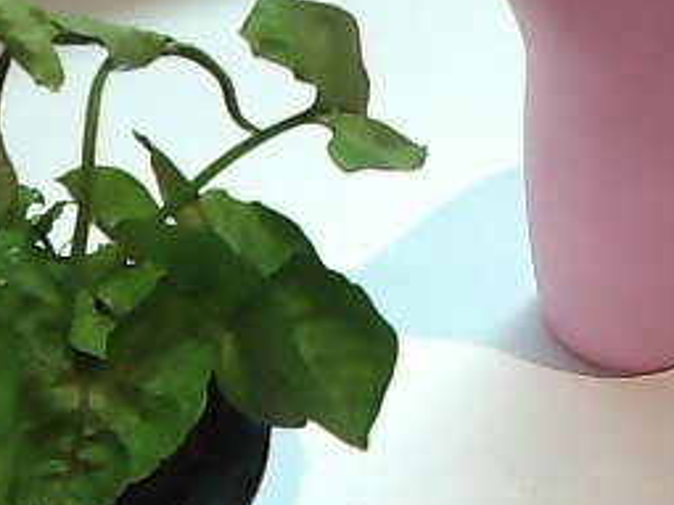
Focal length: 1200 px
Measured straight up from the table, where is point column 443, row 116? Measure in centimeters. About 0.0 cm
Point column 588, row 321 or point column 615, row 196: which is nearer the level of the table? Point column 588, row 321
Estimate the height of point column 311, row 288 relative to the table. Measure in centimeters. About 20.8 cm
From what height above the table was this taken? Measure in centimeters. About 40.7 cm
